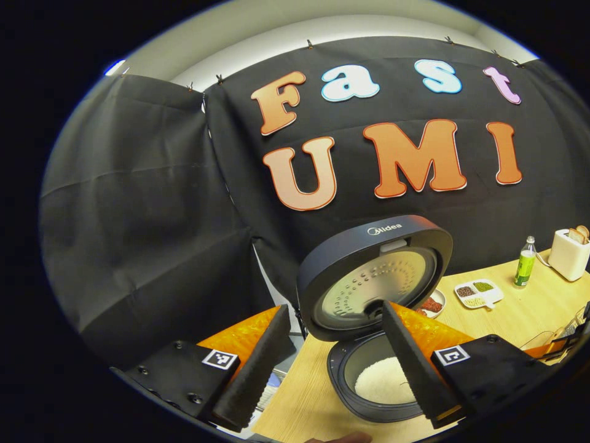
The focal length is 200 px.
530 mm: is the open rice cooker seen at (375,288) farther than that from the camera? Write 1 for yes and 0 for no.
0
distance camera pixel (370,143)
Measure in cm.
Maybe 65.5 cm.
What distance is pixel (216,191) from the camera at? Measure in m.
I'd say 0.915 m.
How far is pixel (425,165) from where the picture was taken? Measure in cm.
Roughly 57.9 cm from the viewpoint.
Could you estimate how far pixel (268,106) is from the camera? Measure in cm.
Close to 81.1 cm.
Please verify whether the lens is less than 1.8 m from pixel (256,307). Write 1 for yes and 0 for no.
1
